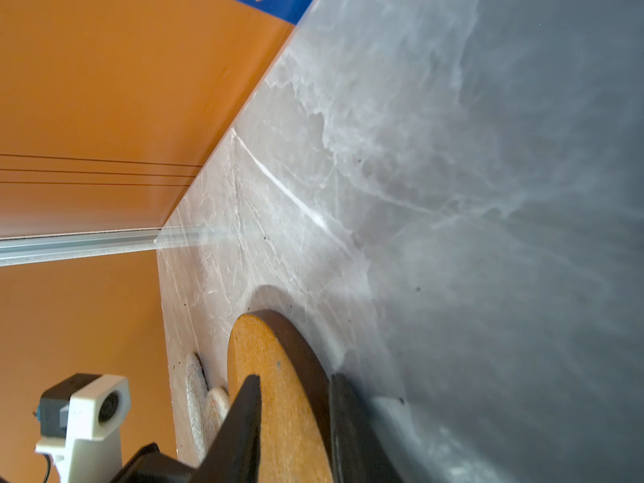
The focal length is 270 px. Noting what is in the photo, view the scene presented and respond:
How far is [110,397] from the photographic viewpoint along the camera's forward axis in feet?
0.632

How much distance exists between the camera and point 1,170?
0.219 m

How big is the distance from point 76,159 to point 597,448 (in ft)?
1.102

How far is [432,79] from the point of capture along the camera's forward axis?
0.208 ft

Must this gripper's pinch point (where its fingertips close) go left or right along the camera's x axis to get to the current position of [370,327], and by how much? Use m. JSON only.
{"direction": "right", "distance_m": 0.024}

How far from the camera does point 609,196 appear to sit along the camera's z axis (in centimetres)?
4.5

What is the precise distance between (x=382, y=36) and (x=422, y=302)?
66 mm

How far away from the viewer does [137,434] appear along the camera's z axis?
0.551m

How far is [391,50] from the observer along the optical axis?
0.071 metres

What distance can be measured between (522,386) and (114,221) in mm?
598

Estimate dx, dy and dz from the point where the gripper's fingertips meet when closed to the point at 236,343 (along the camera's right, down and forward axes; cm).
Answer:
(-4.0, 0.6, 5.6)

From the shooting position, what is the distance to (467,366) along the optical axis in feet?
0.210

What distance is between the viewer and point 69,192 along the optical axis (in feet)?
0.978

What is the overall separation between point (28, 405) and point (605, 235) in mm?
776

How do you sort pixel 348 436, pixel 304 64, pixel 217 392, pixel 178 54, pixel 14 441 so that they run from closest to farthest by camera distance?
pixel 348 436 < pixel 304 64 < pixel 178 54 < pixel 217 392 < pixel 14 441

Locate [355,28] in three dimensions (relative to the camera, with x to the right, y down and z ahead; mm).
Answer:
(9, -59, 79)

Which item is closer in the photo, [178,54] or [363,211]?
[363,211]

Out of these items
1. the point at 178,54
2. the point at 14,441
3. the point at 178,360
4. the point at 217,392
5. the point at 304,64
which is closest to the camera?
the point at 304,64

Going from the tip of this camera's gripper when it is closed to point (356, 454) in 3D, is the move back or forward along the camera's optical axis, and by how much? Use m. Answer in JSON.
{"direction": "back", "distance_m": 0.031}

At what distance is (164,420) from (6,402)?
27.4 cm

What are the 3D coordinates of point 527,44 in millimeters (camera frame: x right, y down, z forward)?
(36, -32, 50)

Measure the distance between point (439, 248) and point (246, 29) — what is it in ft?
0.451

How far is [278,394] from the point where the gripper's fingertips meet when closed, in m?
0.024

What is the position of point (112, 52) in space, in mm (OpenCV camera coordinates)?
(-108, -91, 127)

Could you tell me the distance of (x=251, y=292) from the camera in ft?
0.517

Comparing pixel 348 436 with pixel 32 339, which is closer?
pixel 348 436

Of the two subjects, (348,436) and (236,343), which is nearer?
(348,436)
